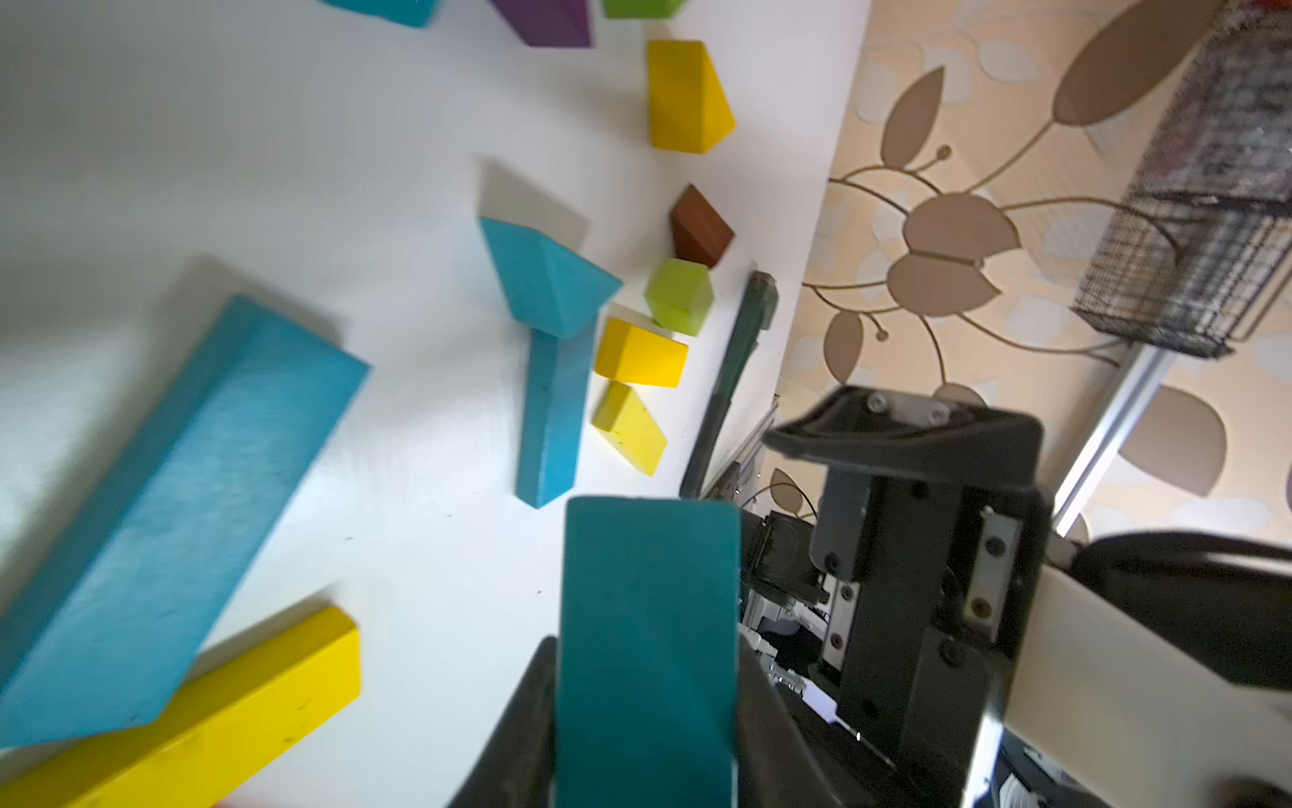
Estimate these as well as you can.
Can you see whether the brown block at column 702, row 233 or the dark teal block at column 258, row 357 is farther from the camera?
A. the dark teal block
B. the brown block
B.
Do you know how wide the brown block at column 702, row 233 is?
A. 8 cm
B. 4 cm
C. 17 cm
B.
